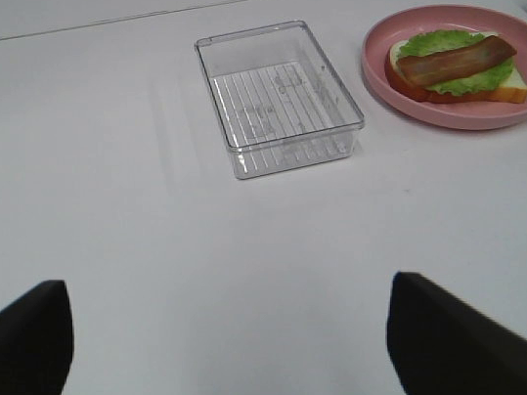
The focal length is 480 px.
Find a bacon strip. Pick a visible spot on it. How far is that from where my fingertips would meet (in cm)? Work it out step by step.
Where the fingertips would meet: pixel (226, 309), depth ≈ 12.1 cm
Bacon strip: pixel (460, 63), depth ≈ 52.5 cm
Ahead = object depth − fingertip depth = 52.5 − 12.1 = 40.4 cm
Right of the fingertips ≈ 25.1 cm
Down from the fingertips ≈ -16.1 cm
Straight-line distance = √(ahead² + right² + down²) = √(40.4² + 25.1² + (-16.1)²) = 50.2 cm
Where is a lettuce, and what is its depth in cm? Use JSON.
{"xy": [440, 40], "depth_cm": 56.3}
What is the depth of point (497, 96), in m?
0.52
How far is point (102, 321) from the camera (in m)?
0.39
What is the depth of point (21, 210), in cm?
46.9
